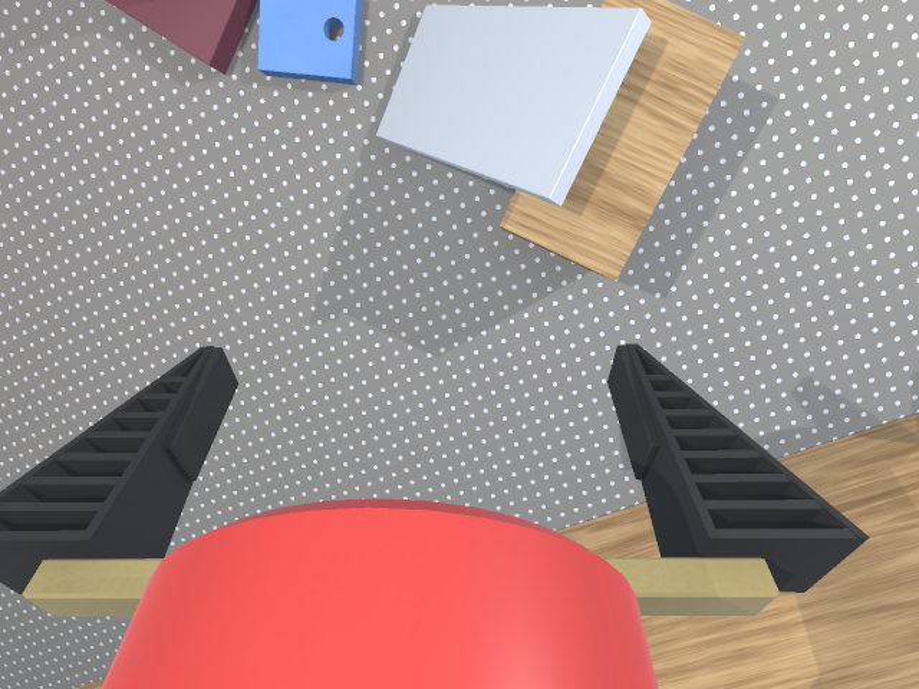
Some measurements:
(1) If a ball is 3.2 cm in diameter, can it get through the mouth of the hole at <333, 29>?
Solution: No.
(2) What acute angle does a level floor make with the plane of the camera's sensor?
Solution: 13°.
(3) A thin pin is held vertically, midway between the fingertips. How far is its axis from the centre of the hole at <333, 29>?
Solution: 20.1 cm.
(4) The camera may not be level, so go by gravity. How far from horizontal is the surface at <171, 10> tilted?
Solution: 0°.
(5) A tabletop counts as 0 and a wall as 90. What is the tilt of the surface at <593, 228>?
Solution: 0°.
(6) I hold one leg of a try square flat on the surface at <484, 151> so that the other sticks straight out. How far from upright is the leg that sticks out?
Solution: 42°.
